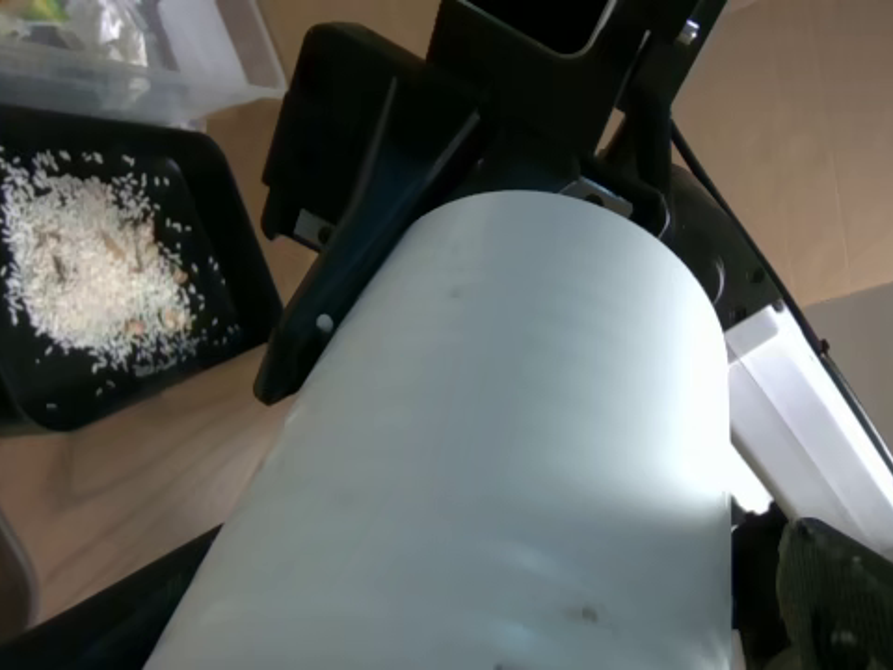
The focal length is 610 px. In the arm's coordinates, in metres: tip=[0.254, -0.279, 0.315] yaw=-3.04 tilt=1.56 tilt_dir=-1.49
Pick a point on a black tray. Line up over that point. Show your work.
Black tray: pixel (66, 399)
Going straight down, the gripper lands: left of the image
Offset right in the image ≈ 0.031 m
Offset up in the image ≈ 0.244 m
Image right, in the arm's axes = (cos(yaw), sin(yaw)) = (cos(-3.04), sin(-3.04)) = (-0.995, -0.101)
Image up, in the arm's axes = (-sin(yaw), cos(yaw)) = (0.101, -0.995)
Move = offset right × image right + offset up × image up = 0.031 × (-0.995, -0.101) + 0.244 × (0.101, -0.995) = (-0.006, -0.246) m
Target = tip + move = (0.254, -0.279) + (-0.006, -0.246) = (0.248, -0.525) m
Distance to move = √((-0.006)² + (-0.246)²) = 0.246 m
Lined up before moving (within 0.02 m)? 0.246 ≥ 0.02, so no
